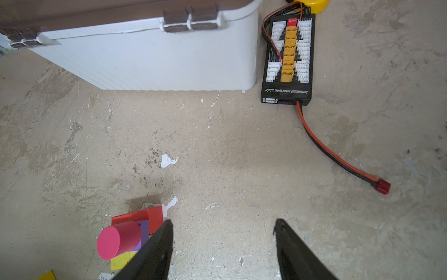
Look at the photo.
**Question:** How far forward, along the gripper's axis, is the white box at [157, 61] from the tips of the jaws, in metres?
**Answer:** 0.160 metres

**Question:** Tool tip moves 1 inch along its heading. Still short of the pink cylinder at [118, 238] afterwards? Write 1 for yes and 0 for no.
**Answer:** 1

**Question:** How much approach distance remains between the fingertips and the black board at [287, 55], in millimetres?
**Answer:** 193 millimetres

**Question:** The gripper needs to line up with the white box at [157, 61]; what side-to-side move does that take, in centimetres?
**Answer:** Left: 8.1 centimetres

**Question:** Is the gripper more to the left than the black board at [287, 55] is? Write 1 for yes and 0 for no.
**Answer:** 1

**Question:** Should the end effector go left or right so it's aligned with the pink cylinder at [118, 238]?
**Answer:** Left

